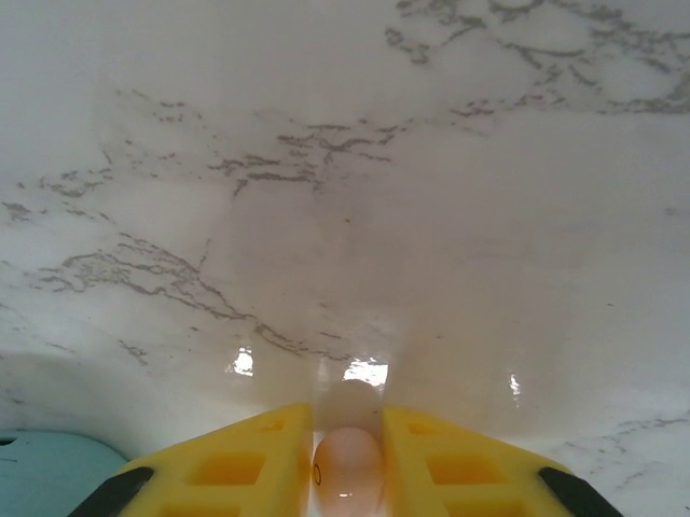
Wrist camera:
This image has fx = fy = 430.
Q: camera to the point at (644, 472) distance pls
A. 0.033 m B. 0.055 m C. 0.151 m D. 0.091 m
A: D.
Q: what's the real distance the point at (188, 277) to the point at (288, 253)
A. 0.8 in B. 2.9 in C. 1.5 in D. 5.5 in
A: A.
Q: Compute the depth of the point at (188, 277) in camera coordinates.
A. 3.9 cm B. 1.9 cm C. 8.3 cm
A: C.
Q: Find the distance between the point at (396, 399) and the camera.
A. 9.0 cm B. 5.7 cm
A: A.
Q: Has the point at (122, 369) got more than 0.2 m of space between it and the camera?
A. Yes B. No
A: B.
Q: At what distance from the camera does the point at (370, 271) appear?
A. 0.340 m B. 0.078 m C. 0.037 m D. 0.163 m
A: B.
